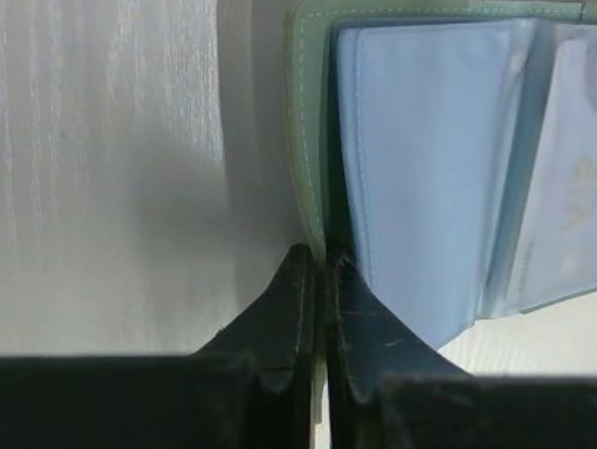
**Question:** Find the distance between the spot at pixel <231, 220> and the camera.
[a] 295 mm [b] 143 mm [c] 608 mm [d] 69 mm
**Answer:** [b]

**Question:** Tell me the distance between the spot at pixel <481, 147> and the spot at pixel <552, 292>.
[a] 21 mm [b] 72 mm [c] 39 mm
**Answer:** [b]

**Question:** How much greater is the camera distance to the spot at pixel <384, 165> than to the spot at pixel <93, 13>?
**Answer:** 27 mm

**Question:** Which one is deeper in the image, the spot at pixel <2, 240> or the spot at pixel <552, 292>?
[a] the spot at pixel <2, 240> [b] the spot at pixel <552, 292>
**Answer:** [b]

**Question:** The spot at pixel <93, 13> and the spot at pixel <384, 165>: distance?
[a] 36 mm [b] 72 mm
**Answer:** [b]

